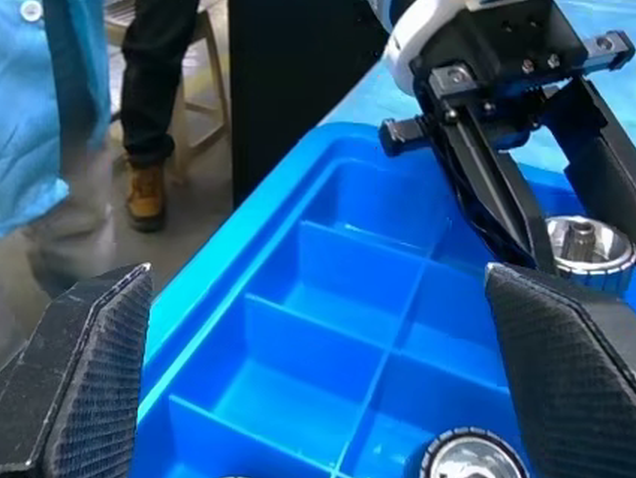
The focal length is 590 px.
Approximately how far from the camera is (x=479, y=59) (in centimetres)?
21.8

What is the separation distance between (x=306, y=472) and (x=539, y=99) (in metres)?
0.163

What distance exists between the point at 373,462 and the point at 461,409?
0.035m

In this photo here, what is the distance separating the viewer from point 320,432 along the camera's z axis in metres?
0.215

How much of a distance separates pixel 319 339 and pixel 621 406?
14.9cm

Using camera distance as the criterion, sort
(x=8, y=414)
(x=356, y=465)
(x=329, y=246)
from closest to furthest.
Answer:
(x=8, y=414) → (x=356, y=465) → (x=329, y=246)

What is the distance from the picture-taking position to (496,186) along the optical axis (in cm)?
20.8

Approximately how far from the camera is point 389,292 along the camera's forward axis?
25.3 cm

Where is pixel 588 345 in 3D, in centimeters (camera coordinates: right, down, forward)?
(3.4, 1.3, 7.8)

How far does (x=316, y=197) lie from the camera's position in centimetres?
27.6

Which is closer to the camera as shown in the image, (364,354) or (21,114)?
(364,354)

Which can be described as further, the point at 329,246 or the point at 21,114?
the point at 21,114

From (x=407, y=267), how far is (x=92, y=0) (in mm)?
503

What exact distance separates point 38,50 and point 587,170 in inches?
17.53

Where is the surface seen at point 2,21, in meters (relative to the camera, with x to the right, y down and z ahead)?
(-0.253, -0.175, 0.440)

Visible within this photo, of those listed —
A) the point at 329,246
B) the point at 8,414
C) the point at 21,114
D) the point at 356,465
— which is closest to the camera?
the point at 8,414

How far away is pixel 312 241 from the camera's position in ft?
0.850

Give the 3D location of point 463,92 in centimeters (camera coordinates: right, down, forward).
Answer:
(5.1, -5.2, 21.6)

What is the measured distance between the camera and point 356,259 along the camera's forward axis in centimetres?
25.2

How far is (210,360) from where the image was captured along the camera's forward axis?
0.694 feet

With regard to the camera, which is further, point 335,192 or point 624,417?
point 335,192

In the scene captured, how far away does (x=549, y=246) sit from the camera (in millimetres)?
198

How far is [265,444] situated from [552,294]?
116mm
